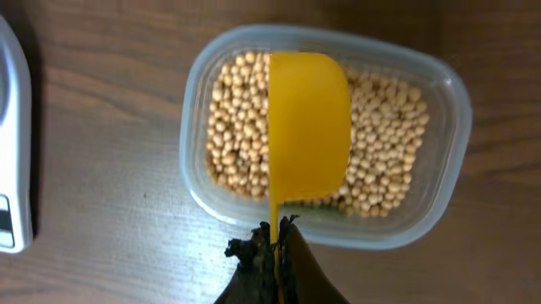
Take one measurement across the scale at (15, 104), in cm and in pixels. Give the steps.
True size: about 18.3 cm
Edge pixels: (16, 38), (16, 252)
Apparent size = 252 - 38 = 214 px
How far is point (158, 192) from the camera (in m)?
0.24
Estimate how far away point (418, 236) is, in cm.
16.1
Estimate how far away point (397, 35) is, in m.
0.21
